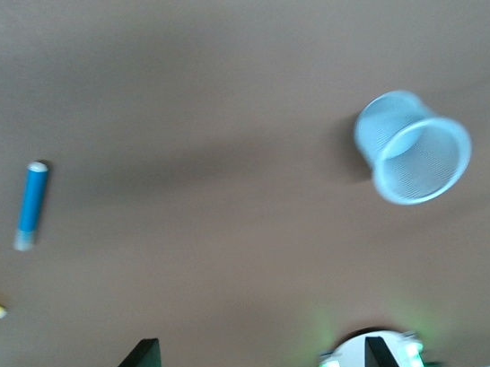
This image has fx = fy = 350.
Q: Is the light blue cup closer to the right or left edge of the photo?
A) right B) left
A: A
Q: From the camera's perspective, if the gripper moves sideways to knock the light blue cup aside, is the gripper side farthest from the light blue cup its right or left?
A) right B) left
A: B
